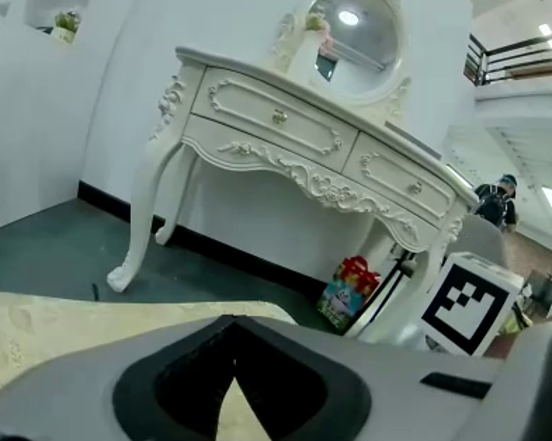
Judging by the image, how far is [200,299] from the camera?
75.9cm

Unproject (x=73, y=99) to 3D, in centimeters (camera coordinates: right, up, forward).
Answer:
(-84.7, 53.4, 56.9)

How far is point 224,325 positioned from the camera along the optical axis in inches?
3.68

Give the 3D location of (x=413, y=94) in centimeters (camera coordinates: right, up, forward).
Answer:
(66.3, 56.3, 84.4)

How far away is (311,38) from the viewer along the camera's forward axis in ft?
2.157

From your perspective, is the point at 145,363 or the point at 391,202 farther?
the point at 391,202

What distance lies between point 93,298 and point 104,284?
0.077 metres

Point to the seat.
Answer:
(48, 340)

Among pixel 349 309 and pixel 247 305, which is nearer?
pixel 247 305

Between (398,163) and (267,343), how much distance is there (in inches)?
23.20

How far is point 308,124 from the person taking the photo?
1.560ft

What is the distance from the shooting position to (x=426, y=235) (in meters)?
0.591

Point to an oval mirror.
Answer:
(360, 23)

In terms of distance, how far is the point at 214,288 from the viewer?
855 mm

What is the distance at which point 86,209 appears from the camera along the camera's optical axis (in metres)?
0.816

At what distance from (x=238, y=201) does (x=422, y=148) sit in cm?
75.6

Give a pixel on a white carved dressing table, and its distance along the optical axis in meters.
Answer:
[325,142], 0.502 meters

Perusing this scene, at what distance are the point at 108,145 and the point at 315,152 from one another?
0.978m

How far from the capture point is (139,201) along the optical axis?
488 millimetres

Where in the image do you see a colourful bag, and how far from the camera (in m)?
(350,288), 0.934 m

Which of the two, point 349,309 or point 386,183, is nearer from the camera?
point 386,183
